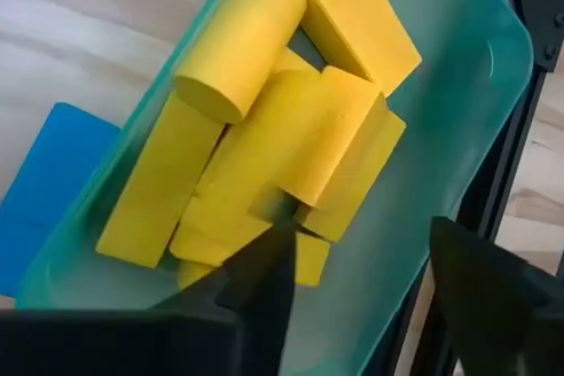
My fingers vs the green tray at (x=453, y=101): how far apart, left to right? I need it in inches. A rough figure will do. 2 inches to the right.
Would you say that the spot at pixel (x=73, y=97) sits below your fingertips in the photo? No.
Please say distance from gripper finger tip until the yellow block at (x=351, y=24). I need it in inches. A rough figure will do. 4 inches.
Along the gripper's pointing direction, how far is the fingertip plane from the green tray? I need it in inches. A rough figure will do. 4 inches.
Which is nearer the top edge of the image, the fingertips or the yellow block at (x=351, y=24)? The yellow block at (x=351, y=24).
